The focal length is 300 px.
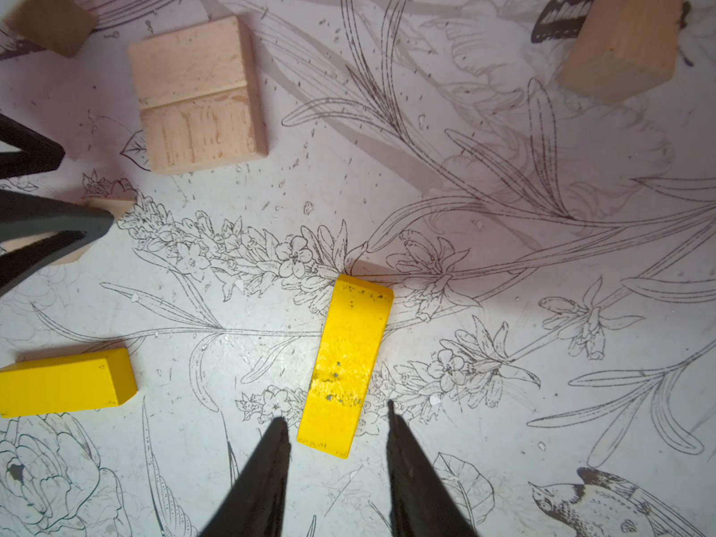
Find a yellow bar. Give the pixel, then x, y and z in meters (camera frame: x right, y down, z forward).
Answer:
(346, 362), at (-0.007, 0.045, 0.157)

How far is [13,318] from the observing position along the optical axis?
0.612ft

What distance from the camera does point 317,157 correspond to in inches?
6.15

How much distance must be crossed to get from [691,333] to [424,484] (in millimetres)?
171

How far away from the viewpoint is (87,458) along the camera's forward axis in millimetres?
200

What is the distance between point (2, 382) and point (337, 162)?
0.247m

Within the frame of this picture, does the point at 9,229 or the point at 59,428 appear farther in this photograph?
the point at 59,428

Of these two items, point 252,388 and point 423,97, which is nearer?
point 423,97

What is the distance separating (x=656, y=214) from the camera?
15.0 centimetres

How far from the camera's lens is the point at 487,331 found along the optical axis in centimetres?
16.5

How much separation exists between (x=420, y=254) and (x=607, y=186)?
90 millimetres

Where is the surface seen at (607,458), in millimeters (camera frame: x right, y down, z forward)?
(131, 94, 171)

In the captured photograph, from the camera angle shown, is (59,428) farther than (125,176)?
Yes

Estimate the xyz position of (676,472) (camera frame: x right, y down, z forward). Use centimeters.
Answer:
(16.4, 9.8, 17.0)

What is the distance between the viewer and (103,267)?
0.176m

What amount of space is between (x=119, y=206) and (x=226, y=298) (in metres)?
0.078

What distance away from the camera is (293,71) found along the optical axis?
150 millimetres

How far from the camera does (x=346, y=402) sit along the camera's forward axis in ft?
0.528
